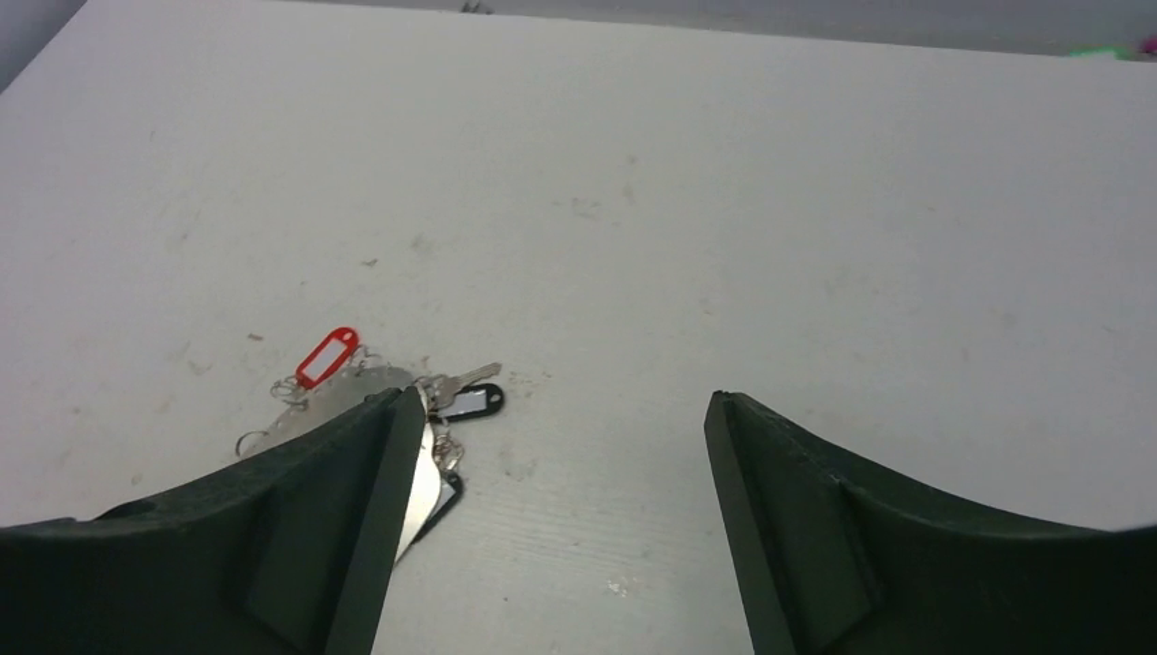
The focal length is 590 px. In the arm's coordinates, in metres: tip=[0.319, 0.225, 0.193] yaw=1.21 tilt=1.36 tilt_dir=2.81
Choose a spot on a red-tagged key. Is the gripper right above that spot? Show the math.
Red-tagged key: pixel (330, 354)
Spot straight below the gripper: (607, 528)
Gap right in the image ≈ -0.182 m
Gap up in the image ≈ 0.113 m
Image right, in the arm's axes = (cos(yaw), sin(yaw)) = (cos(1.21), sin(1.21)) = (0.353, 0.936)
Image up, in the arm's axes = (-sin(yaw), cos(yaw)) = (-0.936, 0.353)
Move = gap right × image right + gap up × image up = -0.182 × (0.353, 0.936) + 0.113 × (-0.936, 0.353) = (-0.170, -0.130) m
Goal = tip + move = (0.319, 0.225) + (-0.170, -0.130) = (0.149, 0.095) m
Length of the move = √((-0.170)² + (-0.130)²) = 0.214 m
Lined up (within 0.02 m)? 0.214 ≥ 0.02, so no
